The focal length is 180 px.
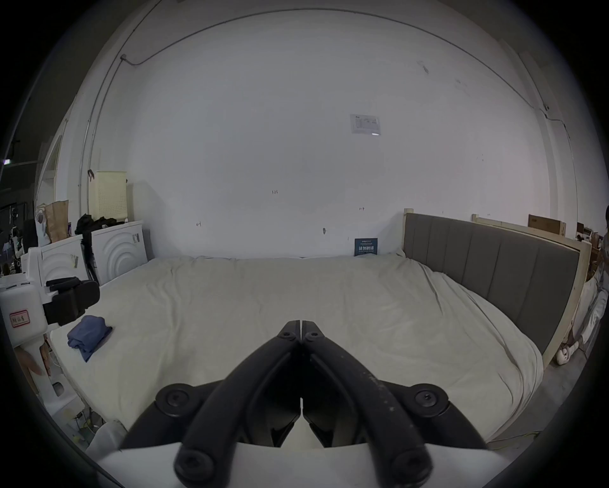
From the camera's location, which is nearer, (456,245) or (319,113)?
(456,245)

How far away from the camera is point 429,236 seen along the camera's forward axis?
0.820 metres

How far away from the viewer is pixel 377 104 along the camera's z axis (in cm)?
102.8

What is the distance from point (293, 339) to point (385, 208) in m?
1.303

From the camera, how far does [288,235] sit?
126.6 centimetres

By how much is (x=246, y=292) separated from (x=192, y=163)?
115.6cm

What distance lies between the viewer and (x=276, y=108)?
106.6 centimetres

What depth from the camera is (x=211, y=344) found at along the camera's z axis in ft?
1.330

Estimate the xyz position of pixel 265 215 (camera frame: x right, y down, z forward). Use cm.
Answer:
(-27.3, -20.7, 124.1)

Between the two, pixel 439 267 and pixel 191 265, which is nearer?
pixel 439 267

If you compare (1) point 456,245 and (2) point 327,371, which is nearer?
(2) point 327,371

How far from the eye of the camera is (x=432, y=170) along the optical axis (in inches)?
44.20

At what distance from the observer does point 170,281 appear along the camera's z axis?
77.8 cm

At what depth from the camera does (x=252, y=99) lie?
1.047 metres

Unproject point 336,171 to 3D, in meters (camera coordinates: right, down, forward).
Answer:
(0.218, -0.504, 1.165)

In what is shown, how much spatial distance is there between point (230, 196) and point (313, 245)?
2.331ft

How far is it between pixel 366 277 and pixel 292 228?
0.632 meters

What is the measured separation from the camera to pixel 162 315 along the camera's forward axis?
0.488 meters

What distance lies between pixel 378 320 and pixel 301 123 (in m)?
1.270

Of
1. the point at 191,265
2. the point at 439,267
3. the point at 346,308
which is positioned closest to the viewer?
the point at 346,308

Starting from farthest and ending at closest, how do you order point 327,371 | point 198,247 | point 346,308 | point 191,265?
point 198,247 > point 191,265 > point 346,308 > point 327,371

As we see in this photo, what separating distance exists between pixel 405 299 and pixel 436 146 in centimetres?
132.5

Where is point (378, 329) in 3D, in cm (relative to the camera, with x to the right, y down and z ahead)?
(21.4, 24.7, 45.9)
